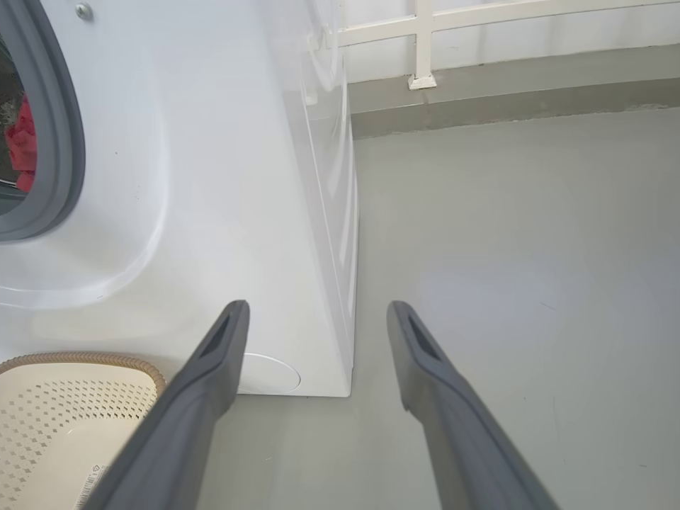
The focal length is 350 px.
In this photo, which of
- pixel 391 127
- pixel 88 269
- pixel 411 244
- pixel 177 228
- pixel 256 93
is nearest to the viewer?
pixel 256 93

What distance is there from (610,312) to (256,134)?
508 millimetres

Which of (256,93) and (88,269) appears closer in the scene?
(256,93)

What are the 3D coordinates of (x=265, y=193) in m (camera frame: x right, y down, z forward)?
(-0.045, -0.037, 0.204)

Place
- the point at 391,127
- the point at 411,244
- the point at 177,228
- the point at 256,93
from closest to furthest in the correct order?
the point at 256,93, the point at 177,228, the point at 411,244, the point at 391,127

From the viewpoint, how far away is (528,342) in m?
0.46

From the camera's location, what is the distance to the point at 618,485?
13.21 inches

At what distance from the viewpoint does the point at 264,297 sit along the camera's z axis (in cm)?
27.5

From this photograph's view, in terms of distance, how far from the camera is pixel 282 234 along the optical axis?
0.742 feet

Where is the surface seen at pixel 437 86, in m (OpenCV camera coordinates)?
(0.252, -0.441, 0.935)

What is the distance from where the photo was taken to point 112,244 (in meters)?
0.27

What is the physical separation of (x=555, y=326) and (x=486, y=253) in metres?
0.15

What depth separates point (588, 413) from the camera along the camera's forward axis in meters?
0.39

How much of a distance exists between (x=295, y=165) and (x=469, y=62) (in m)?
1.02

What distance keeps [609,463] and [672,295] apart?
26.2cm

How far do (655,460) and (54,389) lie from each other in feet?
2.17

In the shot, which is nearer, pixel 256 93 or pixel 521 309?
pixel 256 93

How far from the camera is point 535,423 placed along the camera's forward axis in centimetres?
38.4

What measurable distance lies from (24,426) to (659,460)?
70.2cm

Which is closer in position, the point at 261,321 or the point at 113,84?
the point at 113,84

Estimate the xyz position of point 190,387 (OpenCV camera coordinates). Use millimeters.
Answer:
(-28, 25, 62)

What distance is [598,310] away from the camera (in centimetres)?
47.7

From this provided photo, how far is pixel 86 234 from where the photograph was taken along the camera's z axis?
0.26m
